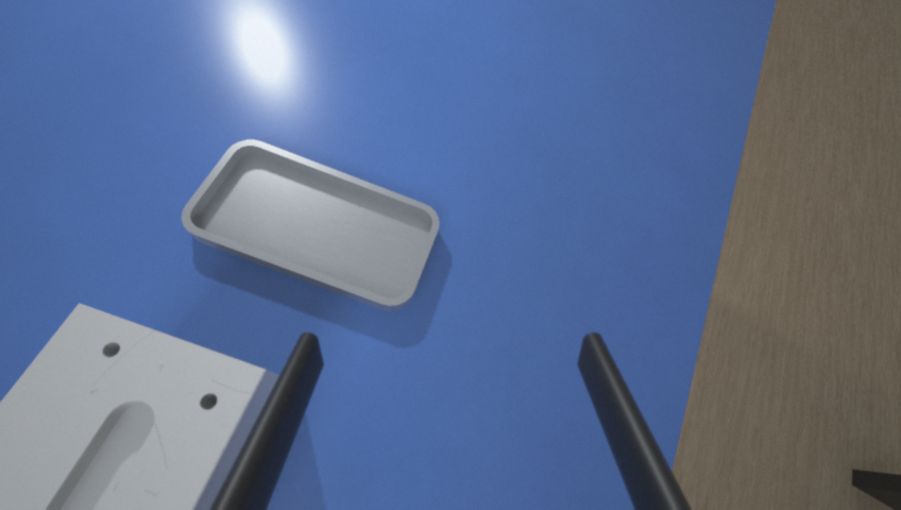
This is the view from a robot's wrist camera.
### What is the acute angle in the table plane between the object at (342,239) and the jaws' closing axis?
18°

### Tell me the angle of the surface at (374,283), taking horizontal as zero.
0°

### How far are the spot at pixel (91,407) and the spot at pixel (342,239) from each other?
13 centimeters

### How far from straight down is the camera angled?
25°

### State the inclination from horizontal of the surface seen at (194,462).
0°

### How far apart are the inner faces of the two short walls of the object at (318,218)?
13 centimeters

